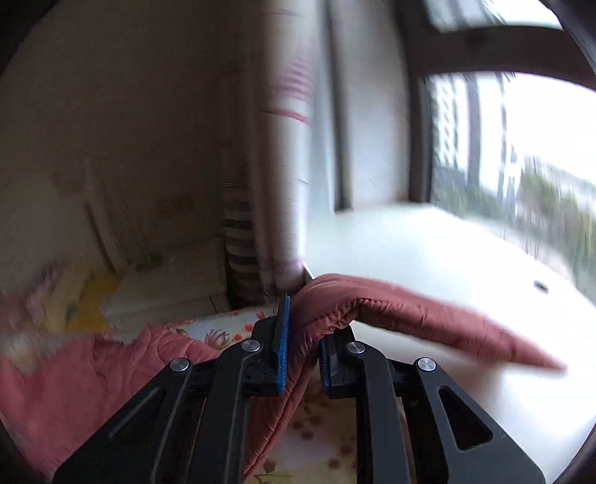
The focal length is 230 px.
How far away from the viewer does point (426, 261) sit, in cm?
roughly 38.4 cm
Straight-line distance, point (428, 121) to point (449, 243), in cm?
roughly 48.2 cm
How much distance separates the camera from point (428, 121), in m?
roughly 0.617 m
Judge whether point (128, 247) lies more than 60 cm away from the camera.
yes
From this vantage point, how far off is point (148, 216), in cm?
roughly 90.0 cm
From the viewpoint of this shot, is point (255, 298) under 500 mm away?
no
